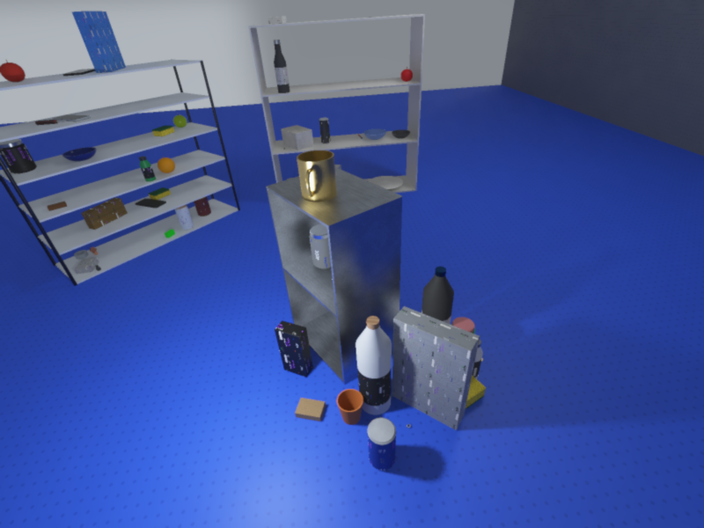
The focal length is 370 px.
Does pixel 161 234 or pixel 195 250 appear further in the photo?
pixel 161 234

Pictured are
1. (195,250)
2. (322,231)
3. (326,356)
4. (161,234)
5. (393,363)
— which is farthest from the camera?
(161,234)

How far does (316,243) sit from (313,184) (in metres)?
0.236

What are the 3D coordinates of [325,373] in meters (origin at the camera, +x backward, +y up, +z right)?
(-1.126, -0.338, -0.083)

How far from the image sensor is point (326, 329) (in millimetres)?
1274

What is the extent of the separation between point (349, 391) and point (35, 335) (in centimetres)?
120.9

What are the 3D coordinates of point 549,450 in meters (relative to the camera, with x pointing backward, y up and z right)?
(-0.898, -0.458, 0.486)

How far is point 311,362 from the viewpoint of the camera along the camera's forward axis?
1129mm

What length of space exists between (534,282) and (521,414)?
0.618 meters

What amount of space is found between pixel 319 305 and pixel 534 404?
2.391 ft

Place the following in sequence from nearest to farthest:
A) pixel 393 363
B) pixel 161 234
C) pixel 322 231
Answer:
1. pixel 393 363
2. pixel 322 231
3. pixel 161 234

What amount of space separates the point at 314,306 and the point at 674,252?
153.9 centimetres

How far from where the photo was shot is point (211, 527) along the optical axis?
0.800 m

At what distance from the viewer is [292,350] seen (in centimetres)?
106.7

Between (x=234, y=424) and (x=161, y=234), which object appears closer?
(x=234, y=424)

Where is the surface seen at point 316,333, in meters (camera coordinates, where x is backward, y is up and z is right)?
(-1.262, -0.239, -0.123)

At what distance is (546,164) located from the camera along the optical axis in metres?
2.465

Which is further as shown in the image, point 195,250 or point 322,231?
point 195,250

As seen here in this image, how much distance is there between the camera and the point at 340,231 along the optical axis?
0.811m

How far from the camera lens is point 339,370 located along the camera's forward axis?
112.3 cm

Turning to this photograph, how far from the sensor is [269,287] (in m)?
1.503

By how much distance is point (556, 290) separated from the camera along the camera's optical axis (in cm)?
138.7

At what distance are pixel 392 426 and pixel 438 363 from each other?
0.178m
